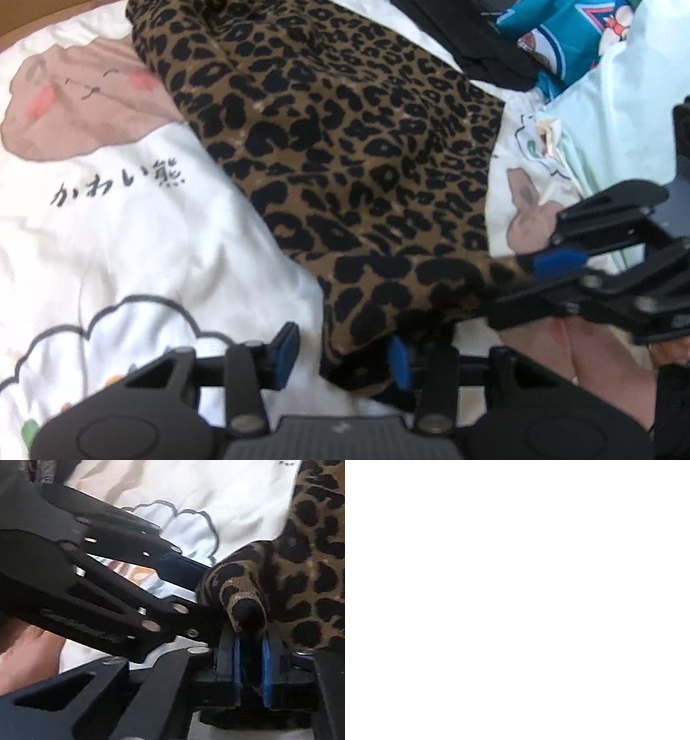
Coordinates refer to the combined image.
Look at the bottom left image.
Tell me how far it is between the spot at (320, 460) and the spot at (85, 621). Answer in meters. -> approx. 0.188 m
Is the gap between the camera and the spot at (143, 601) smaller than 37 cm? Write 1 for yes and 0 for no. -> 1
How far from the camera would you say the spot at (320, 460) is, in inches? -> approx. 9.7 in
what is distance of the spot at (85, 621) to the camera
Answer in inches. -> approx. 6.6 in
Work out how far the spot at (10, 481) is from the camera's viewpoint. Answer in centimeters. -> approx. 21.0 cm
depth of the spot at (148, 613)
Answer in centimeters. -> approx. 18.6 cm
